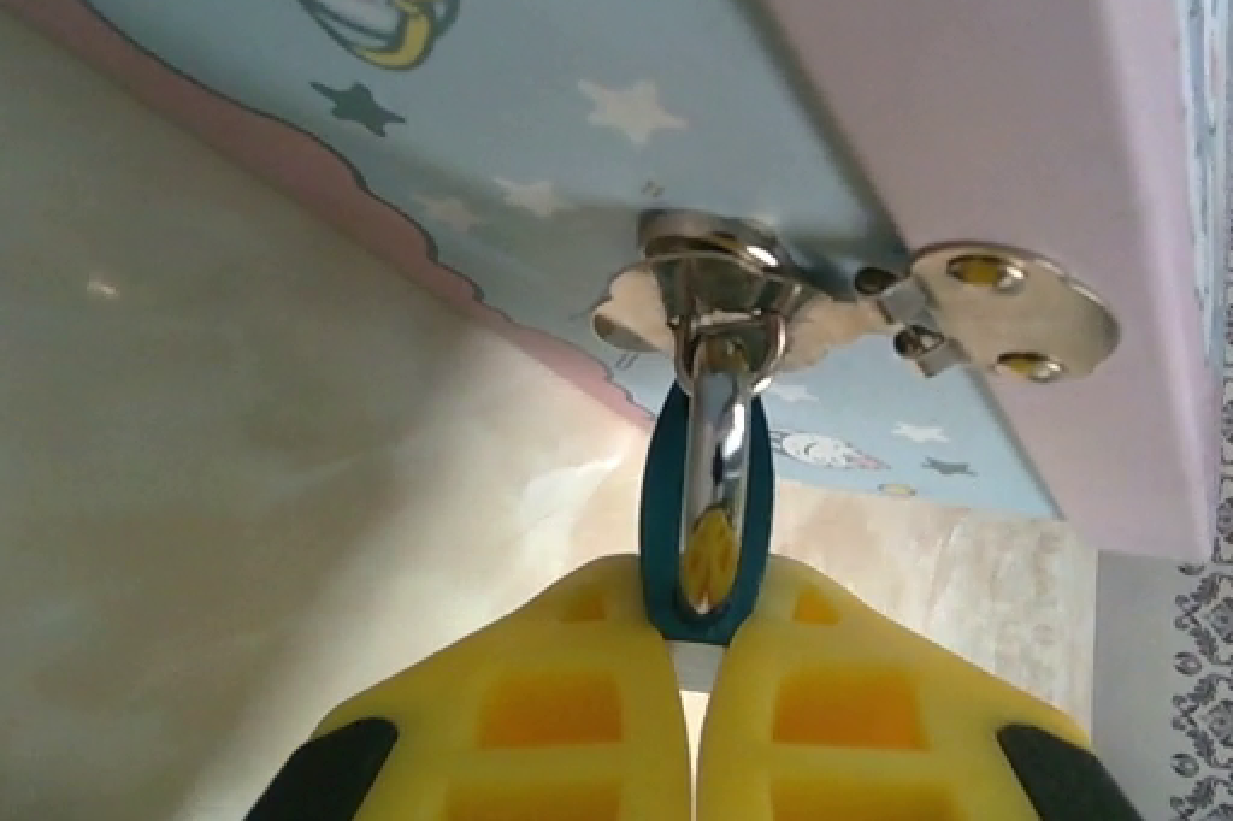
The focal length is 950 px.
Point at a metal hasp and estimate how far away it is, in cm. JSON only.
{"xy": [995, 309], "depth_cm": 6.6}
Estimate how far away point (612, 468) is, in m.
0.13
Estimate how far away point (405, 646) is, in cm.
10.3
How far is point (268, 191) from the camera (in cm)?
8.8
